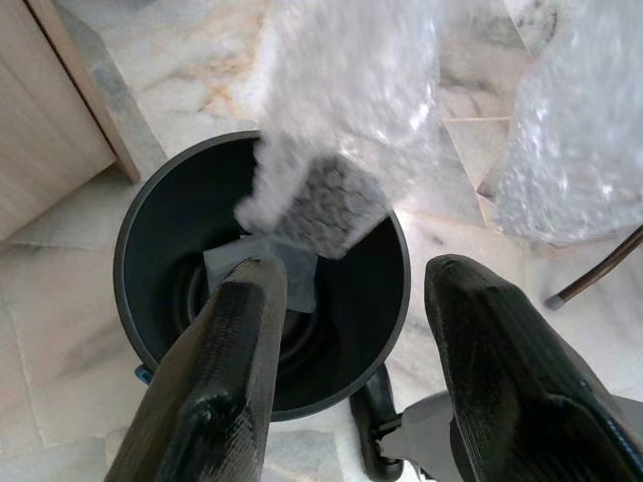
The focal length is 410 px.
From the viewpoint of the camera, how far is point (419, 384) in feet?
2.203

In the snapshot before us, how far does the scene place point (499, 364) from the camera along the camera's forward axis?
0.205ft

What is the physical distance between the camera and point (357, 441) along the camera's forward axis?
62.5 centimetres

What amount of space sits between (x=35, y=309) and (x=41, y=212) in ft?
0.485

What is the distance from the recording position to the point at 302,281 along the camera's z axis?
615 mm

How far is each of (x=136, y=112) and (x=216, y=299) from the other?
2.439 feet

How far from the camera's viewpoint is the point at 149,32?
2.493 feet

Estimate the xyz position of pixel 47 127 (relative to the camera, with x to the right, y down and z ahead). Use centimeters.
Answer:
(-30.5, -12.2, 43.9)

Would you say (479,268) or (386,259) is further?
(386,259)

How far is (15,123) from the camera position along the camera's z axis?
400 mm

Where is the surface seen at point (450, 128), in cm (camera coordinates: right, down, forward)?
(26.0, -23.2, 84.5)

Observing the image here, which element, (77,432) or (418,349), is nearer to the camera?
(77,432)

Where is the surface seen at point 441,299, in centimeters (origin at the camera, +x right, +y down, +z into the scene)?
(2.5, 1.3, 8.8)

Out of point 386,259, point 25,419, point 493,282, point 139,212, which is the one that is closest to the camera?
point 493,282

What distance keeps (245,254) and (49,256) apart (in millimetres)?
295

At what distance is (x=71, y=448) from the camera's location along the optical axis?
0.552 meters

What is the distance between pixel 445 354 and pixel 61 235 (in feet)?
2.248

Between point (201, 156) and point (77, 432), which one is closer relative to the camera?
point (201, 156)

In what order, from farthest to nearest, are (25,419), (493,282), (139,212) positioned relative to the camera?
(25,419) → (139,212) → (493,282)

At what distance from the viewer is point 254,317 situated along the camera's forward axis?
0.067 m

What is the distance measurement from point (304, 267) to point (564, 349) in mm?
565

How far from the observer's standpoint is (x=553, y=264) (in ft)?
2.660

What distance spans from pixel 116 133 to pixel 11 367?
360 mm
